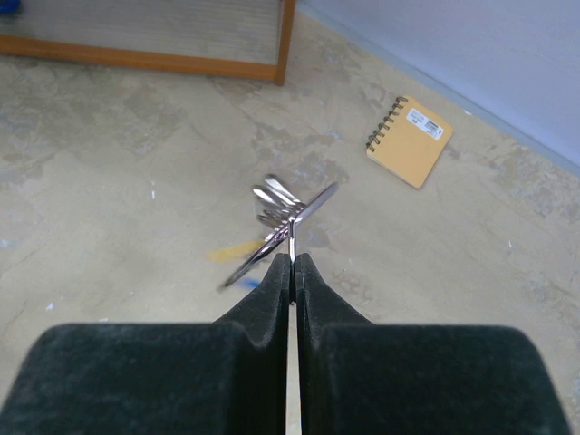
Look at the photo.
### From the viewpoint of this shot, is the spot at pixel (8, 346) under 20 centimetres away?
No.

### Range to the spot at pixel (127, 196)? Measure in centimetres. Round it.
39 centimetres.

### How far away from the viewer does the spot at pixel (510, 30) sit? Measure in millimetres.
407 millimetres.

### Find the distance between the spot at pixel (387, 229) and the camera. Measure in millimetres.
423 millimetres.

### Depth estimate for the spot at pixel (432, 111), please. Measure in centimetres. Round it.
48 centimetres.

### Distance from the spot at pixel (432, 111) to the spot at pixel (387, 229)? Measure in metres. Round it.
0.18 metres.

